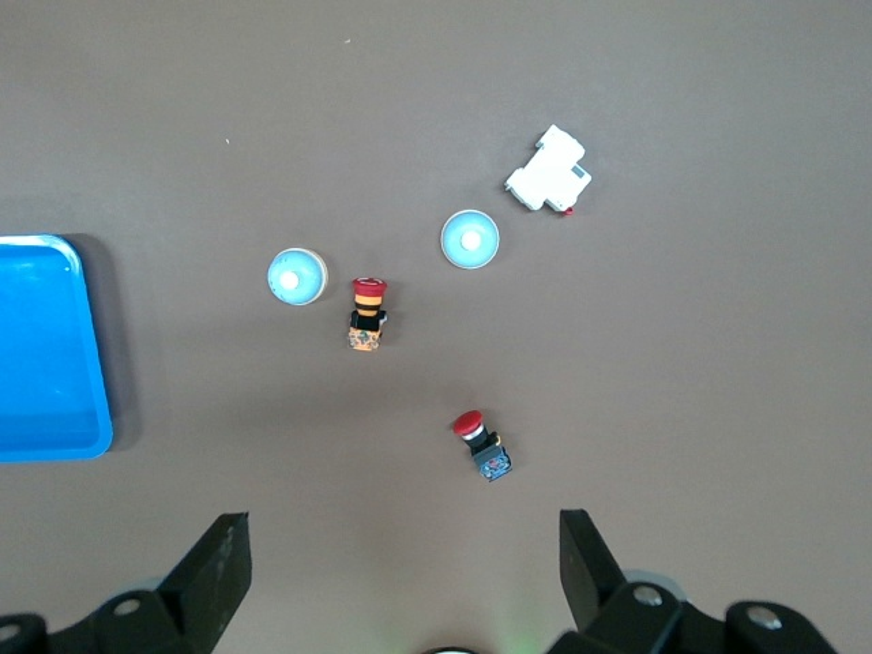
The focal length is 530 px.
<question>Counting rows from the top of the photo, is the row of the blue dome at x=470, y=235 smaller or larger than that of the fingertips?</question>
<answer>The row number is smaller for the blue dome at x=470, y=235.</answer>
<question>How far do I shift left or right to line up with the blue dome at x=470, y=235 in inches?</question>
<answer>Taken left-right from the claw, the blue dome at x=470, y=235 is located 1.8 in right.</answer>
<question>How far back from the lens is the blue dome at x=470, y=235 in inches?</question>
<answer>By my estimate, the blue dome at x=470, y=235 is 21.5 in from the camera.</answer>
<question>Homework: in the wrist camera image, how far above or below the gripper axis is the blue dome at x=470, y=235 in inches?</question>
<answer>Viewed through the wrist-mounted camera, the blue dome at x=470, y=235 is displaced vertically from the gripper's boresight by 4.4 in up.</answer>
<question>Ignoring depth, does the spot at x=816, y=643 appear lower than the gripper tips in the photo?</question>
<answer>Yes.</answer>
